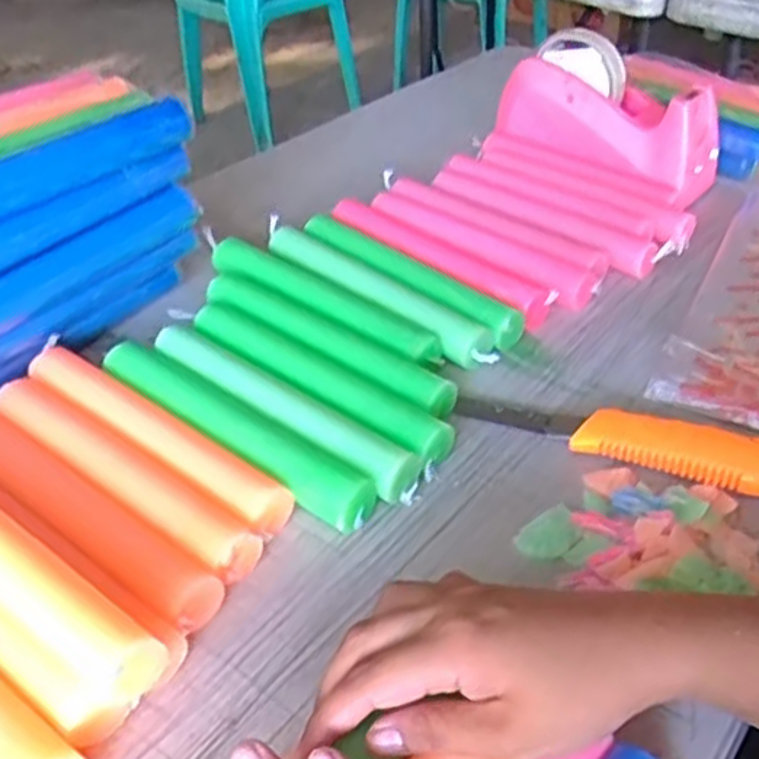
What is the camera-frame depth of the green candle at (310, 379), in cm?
52.1
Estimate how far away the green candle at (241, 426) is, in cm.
48.4
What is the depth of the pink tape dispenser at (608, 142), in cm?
74.6
